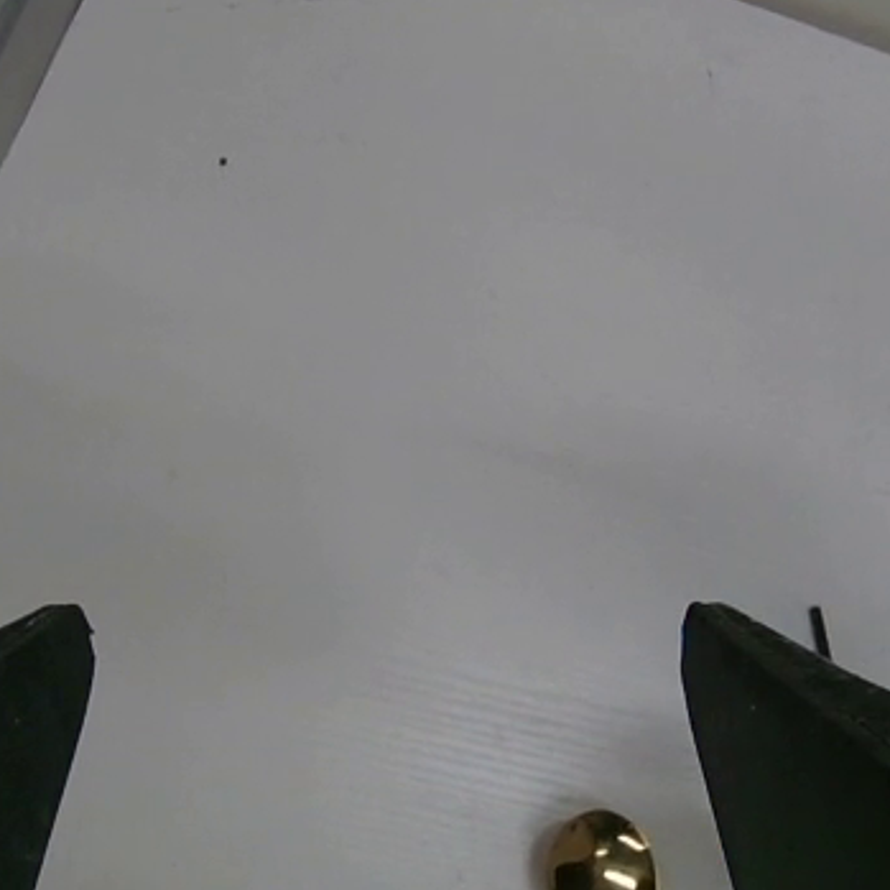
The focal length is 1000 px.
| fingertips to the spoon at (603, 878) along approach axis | 3.0 cm. |
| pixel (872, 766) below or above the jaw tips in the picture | Below. |
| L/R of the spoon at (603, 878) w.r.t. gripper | Right. |
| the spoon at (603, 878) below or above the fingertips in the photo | Below. |
